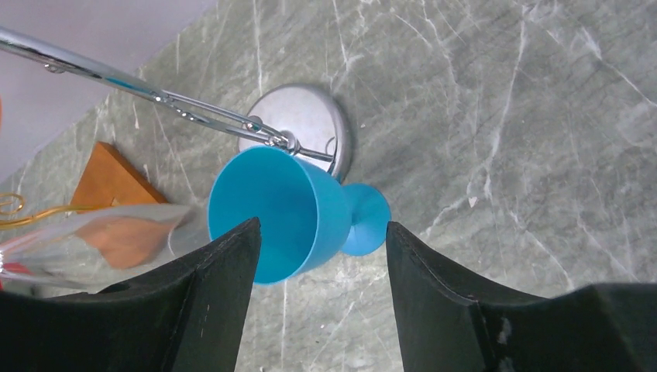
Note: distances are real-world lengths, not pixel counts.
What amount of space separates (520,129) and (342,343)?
27.0cm

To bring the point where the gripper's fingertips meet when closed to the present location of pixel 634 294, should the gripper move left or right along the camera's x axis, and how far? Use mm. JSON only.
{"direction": "right", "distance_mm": 35}

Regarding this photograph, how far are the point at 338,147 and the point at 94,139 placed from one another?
1.550ft

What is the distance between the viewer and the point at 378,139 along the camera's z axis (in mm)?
350

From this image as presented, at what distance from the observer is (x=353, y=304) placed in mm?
346

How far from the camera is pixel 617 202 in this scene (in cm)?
26.1

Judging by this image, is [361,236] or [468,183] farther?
[361,236]

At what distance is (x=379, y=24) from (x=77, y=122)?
0.570m

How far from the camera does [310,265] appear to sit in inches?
8.09

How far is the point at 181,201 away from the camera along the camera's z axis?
1.533 ft

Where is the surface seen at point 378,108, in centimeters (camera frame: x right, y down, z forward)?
(4.6, -7.9, 35.3)

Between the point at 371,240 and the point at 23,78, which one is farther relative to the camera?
the point at 23,78

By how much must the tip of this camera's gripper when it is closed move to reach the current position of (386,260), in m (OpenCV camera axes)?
(0.057, 0.058, 0.187)

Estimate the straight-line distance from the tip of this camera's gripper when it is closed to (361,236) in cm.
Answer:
20.1

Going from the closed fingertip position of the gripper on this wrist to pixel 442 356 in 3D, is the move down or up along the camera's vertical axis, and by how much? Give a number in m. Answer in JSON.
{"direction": "down", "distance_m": 0.017}

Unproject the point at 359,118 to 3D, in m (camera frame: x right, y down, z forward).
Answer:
(0.026, -0.071, 0.362)

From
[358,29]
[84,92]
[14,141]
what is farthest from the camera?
[14,141]

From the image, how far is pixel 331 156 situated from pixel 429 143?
0.099 m

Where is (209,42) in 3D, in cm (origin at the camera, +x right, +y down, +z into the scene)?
(-17.6, -20.0, 47.1)

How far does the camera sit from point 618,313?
32 millimetres

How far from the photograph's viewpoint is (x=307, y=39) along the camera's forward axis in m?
0.399

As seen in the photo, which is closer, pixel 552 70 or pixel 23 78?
pixel 552 70

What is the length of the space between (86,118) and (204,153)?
30.3cm

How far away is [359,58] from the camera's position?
1.205 ft

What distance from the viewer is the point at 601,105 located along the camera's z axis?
270mm

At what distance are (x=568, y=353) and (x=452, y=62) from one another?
13.01 inches

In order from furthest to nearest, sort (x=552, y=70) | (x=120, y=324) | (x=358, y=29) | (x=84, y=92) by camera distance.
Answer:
(x=84, y=92) > (x=358, y=29) > (x=552, y=70) > (x=120, y=324)
